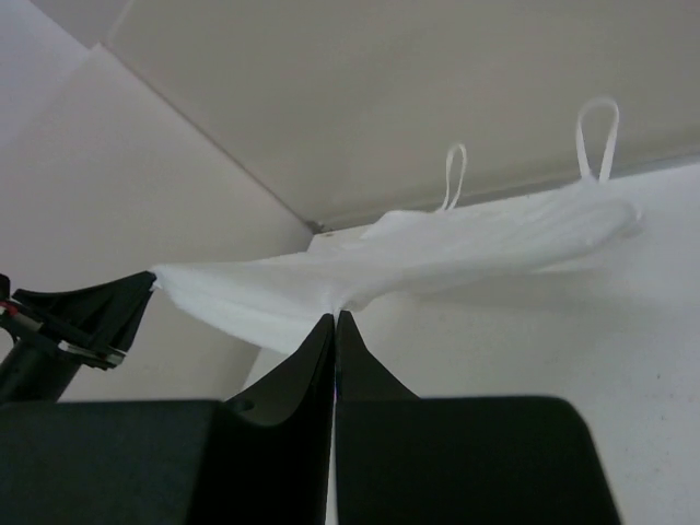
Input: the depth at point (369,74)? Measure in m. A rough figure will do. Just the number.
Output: 0.58
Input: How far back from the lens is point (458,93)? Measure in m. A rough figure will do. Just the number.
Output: 0.55
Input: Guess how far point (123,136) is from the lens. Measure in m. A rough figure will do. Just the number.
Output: 0.78
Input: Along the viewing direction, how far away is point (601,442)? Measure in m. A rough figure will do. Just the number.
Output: 0.41
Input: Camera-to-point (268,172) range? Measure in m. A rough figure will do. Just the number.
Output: 0.90
